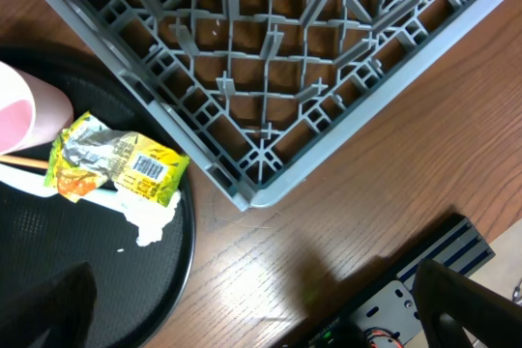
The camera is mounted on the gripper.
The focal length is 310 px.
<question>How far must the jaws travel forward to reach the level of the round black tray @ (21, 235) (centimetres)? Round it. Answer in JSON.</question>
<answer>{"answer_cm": 20}</answer>
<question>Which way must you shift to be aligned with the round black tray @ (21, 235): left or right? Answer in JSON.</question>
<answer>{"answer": "left"}</answer>
